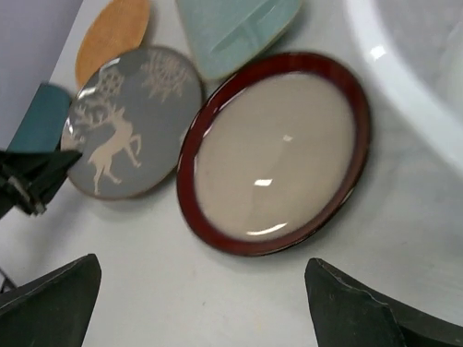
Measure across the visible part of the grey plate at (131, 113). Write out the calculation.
Physical size ≈ 20.9 cm
Edge pixels: (98, 196), (160, 47)
Size in the image = √((160 − 98)² + (196 − 47)²) = 161 px
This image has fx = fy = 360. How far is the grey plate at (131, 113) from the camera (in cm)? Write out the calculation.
Distance = focal length × physical size / size in the image = 360 × 20.9 / 161 = 46.7 cm
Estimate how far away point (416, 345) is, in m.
0.068
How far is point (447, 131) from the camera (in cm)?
11.3
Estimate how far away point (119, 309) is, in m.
0.424
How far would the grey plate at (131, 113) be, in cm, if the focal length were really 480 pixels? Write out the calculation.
Distance = focal length × physical size / size in the image = 480 × 20.9 / 161 = 62.3 cm
